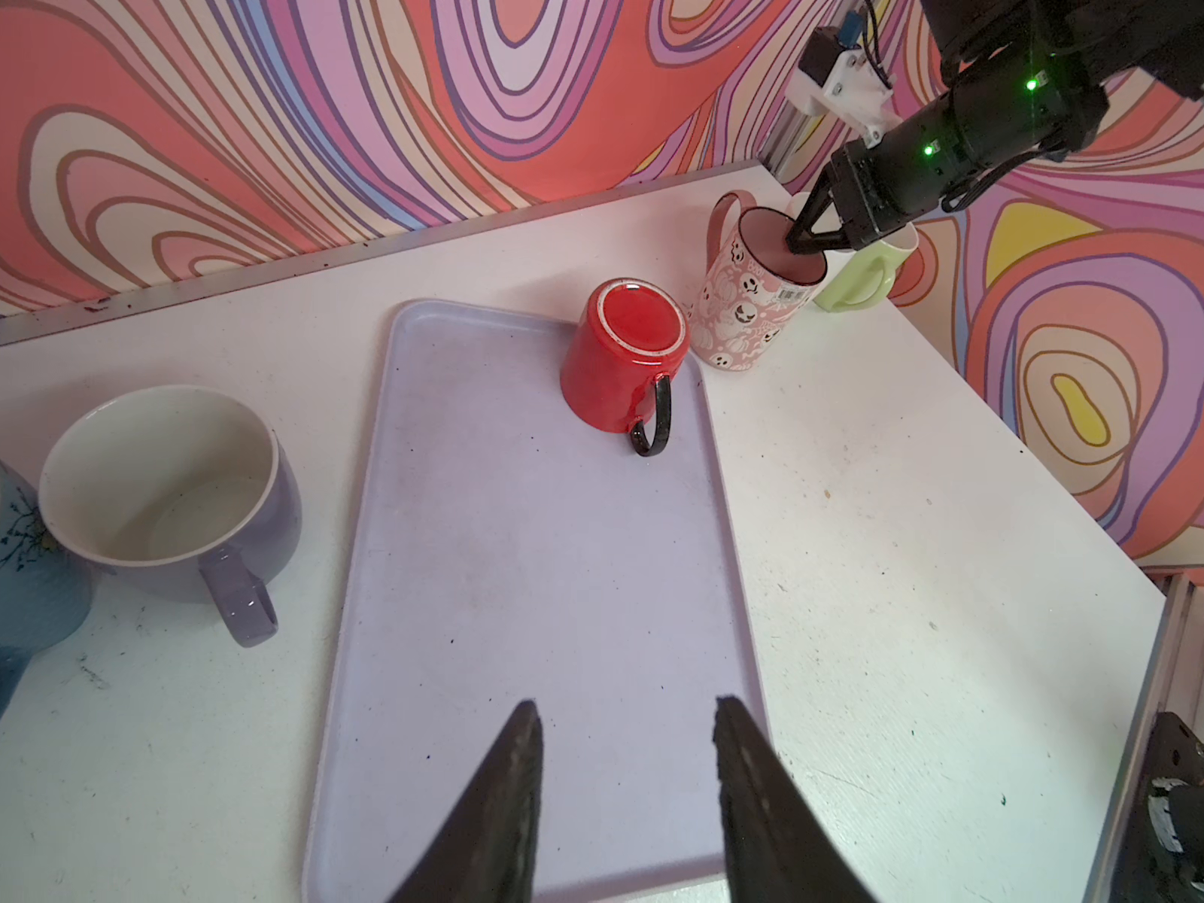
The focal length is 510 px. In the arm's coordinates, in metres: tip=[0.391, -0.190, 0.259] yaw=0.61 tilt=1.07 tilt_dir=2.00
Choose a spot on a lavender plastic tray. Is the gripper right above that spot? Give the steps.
Lavender plastic tray: pixel (528, 585)
Going straight down, the gripper lands at: (490, 779)
Error right in the image ≈ 0.010 m
Error up in the image ≈ 0.105 m
Image right, in the arm's axes = (cos(yaw), sin(yaw)) = (cos(0.61), sin(0.61)) = (0.820, 0.573)
Image up, in the arm's axes = (-sin(yaw), cos(yaw)) = (-0.573, 0.820)
Move = error right × image right + error up × image up = 0.010 × (0.820, 0.573) + 0.105 × (-0.573, 0.820) = (-0.052, 0.092) m
New position = tip + move = (0.391, -0.190) + (-0.052, 0.092) = (0.339, -0.098) m
Distance to move = √((-0.052)² + 0.092²) = 0.106 m
Lined up (within 0.02 m)? 0.106 ≥ 0.02, so no
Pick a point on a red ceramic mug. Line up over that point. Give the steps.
Red ceramic mug: pixel (618, 375)
Going straight down, the gripper lands at: (490, 779)
Error right in the image ≈ 0.051 m
Error up in the image ≈ 0.234 m
Image right, in the arm's axes = (cos(yaw), sin(yaw)) = (cos(0.61), sin(0.61)) = (0.820, 0.573)
Image up, in the arm's axes = (-sin(yaw), cos(yaw)) = (-0.573, 0.820)
Move = error right × image right + error up × image up = 0.051 × (0.820, 0.573) + 0.234 × (-0.573, 0.820) = (-0.092, 0.221) m
New position = tip + move = (0.391, -0.190) + (-0.092, 0.221) = (0.299, 0.031) m
Distance to move = √((-0.092)² + 0.221²) = 0.239 m
Lined up before moving (within 0.02 m)? 0.239 ≥ 0.02, so no
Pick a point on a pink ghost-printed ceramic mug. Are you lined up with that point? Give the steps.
Pink ghost-printed ceramic mug: pixel (743, 313)
Going straight down, the gripper lands at: (490, 779)
Error right in the image ≈ 0.164 m
Error up in the image ≈ 0.327 m
Image right, in the arm's axes = (cos(yaw), sin(yaw)) = (cos(0.61), sin(0.61)) = (0.820, 0.573)
Image up, in the arm's axes = (-sin(yaw), cos(yaw)) = (-0.573, 0.820)
Move = error right × image right + error up × image up = 0.164 × (0.820, 0.573) + 0.327 × (-0.573, 0.820) = (-0.053, 0.362) m
New position = tip + move = (0.391, -0.190) + (-0.053, 0.362) = (0.338, 0.172) m
Distance to move = √((-0.053)² + 0.362²) = 0.366 m
Lined up (within 0.02 m)? 0.366 ≥ 0.02, so no
